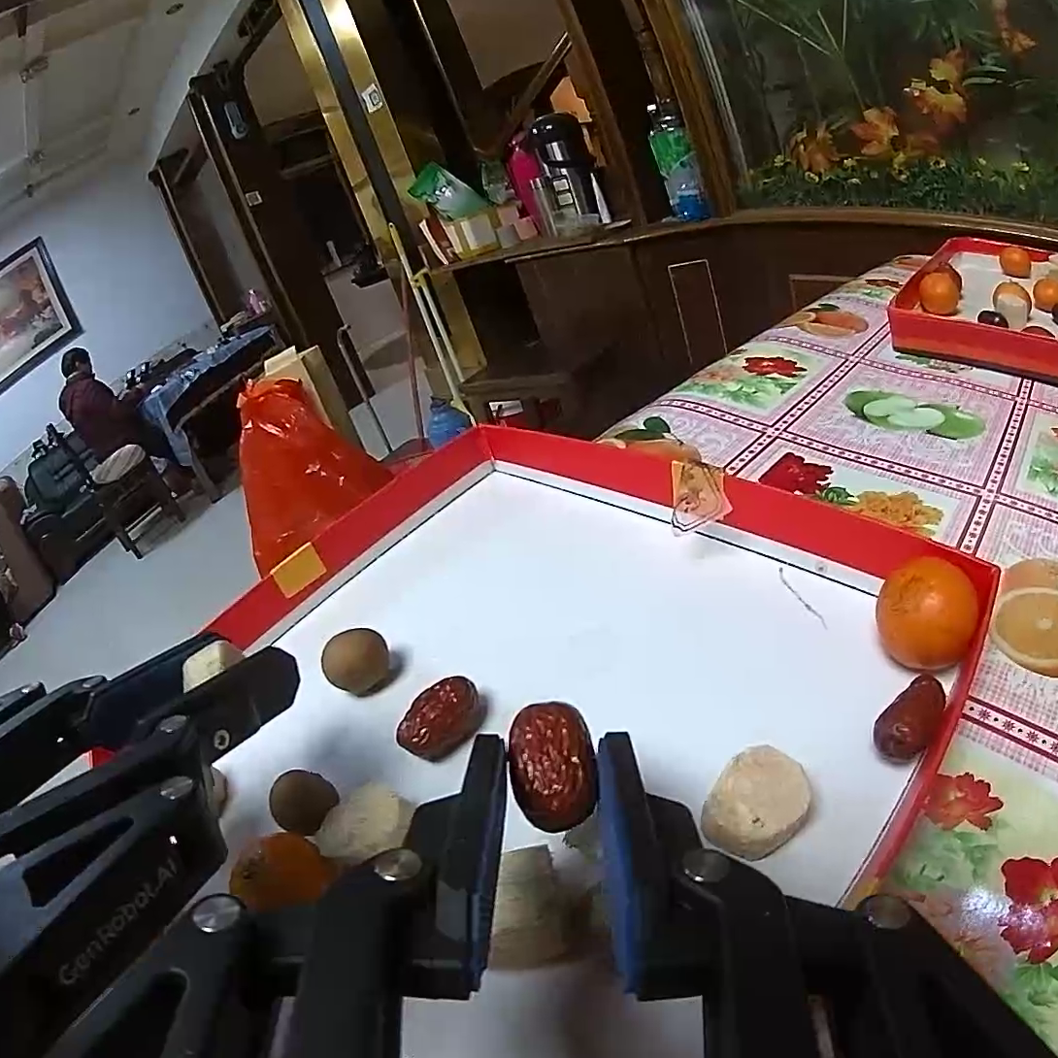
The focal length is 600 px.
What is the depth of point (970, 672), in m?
0.127
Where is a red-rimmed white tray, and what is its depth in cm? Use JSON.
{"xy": [583, 449], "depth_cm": 27.2}
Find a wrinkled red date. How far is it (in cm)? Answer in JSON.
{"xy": [551, 765], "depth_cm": 11.3}
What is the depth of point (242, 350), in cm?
309.2
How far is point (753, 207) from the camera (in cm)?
113.1
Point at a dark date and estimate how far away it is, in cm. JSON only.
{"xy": [909, 719], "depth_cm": 13.5}
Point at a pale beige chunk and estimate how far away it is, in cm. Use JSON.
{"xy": [212, 661], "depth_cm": 15.0}
